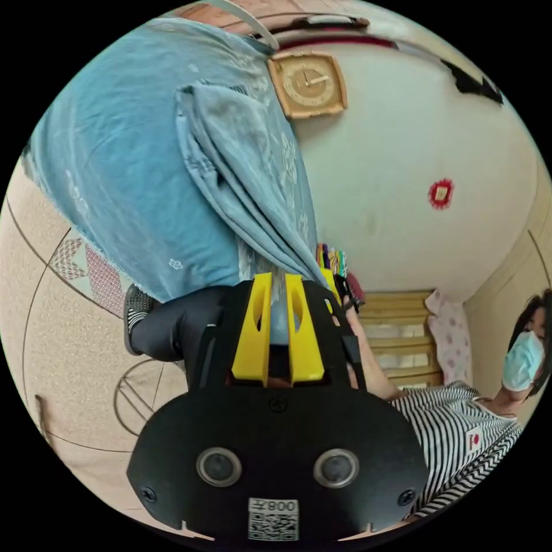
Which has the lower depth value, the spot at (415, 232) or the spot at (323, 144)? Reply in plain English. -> That's the spot at (323, 144).
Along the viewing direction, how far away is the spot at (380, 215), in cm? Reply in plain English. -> Approximately 118.3 centimetres.
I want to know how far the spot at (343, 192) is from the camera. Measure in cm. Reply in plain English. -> Roughly 111.5 centimetres from the viewpoint.
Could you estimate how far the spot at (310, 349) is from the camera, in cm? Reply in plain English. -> The spot at (310, 349) sits about 7.1 centimetres away.
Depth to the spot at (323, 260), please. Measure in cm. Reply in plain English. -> Its depth is about 136.9 centimetres.
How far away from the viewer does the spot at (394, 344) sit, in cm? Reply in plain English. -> The camera is 162.5 centimetres from the spot at (394, 344).
